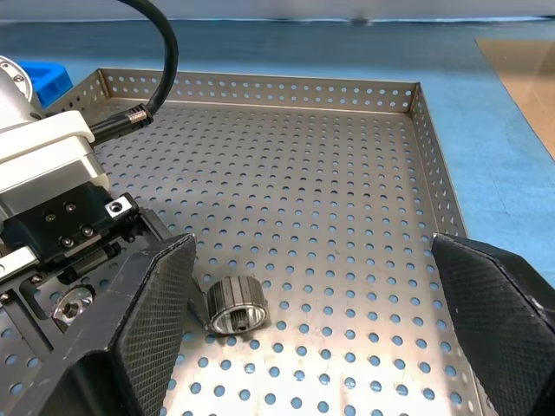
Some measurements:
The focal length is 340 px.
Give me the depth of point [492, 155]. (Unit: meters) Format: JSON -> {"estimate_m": 0.340}
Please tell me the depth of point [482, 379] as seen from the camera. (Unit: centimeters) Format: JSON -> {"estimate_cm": 7.7}
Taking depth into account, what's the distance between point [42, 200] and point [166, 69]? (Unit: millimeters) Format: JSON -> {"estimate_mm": 93}
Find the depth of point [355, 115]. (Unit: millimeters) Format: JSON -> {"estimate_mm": 411}
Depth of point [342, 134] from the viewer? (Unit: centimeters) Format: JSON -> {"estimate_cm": 38.2}
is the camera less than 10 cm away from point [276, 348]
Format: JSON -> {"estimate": false}
